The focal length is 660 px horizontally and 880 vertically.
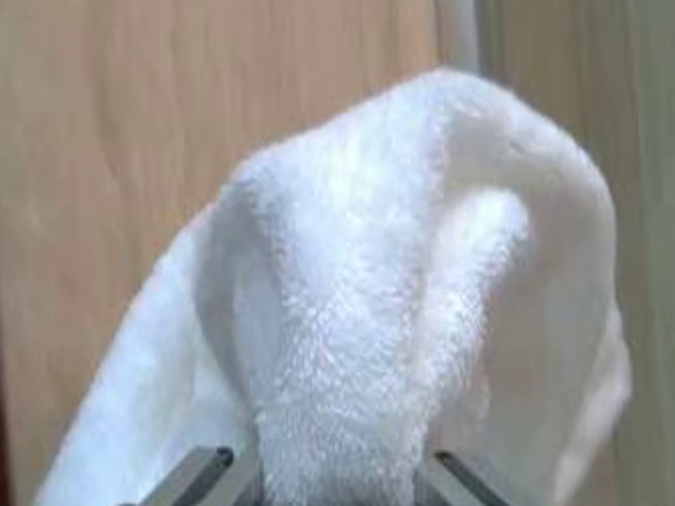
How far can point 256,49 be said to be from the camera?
1.475 feet

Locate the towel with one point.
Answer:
(394,332)

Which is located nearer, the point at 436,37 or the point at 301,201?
the point at 301,201

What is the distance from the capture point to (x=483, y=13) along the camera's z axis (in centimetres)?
66.6

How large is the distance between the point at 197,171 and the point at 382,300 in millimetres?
265

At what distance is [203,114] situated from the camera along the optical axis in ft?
1.346

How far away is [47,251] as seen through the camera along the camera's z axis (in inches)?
12.72

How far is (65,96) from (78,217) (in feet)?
0.158

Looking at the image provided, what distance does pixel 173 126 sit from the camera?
390 millimetres

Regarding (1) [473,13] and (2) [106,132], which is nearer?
(2) [106,132]

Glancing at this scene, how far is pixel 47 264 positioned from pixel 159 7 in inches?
5.34

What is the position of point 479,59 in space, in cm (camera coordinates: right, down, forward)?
(13.8, -14.4, 66.5)

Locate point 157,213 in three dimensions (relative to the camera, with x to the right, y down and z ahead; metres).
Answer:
(-0.106, -0.017, 0.378)

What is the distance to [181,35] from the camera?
398mm

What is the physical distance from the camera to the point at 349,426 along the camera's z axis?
0.530ft

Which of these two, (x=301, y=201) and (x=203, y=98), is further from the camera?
(x=203, y=98)

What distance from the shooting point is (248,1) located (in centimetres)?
44.6

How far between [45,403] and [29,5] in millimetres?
150
